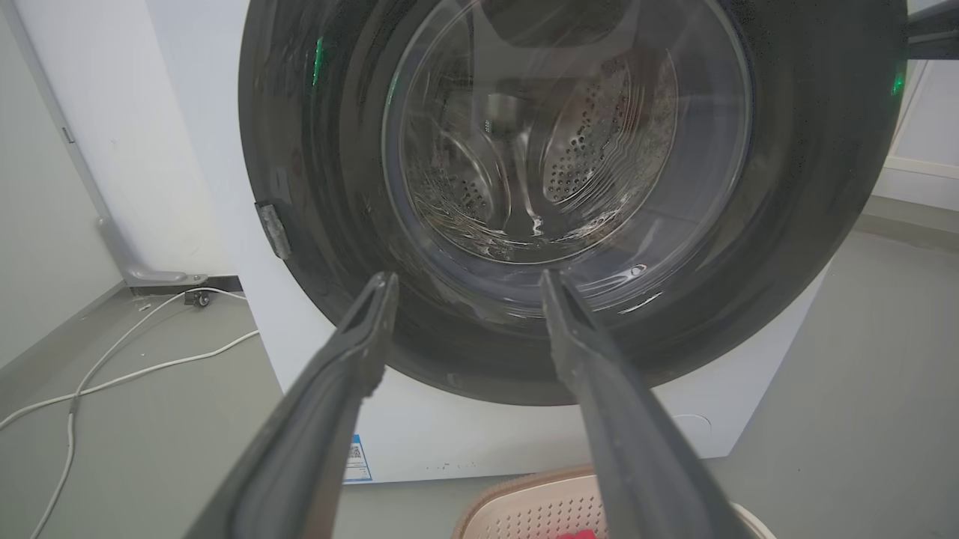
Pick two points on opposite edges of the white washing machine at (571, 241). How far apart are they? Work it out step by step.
True size ≈ 54.2 cm
Endpoints: (225, 241), (840, 241)
Apparent size = 840 - 225 = 615 px
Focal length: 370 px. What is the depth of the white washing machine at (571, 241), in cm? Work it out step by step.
Distance = focal length * true size / apparent size = 370 * 54.2 / 615 = 32.6 cm
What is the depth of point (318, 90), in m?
0.258
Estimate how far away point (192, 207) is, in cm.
91.2
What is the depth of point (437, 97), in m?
0.309
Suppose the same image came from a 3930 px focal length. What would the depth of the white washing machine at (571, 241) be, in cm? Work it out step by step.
Distance = focal length * true size / apparent size = 3930 * 54.2 / 615 = 346.4 cm
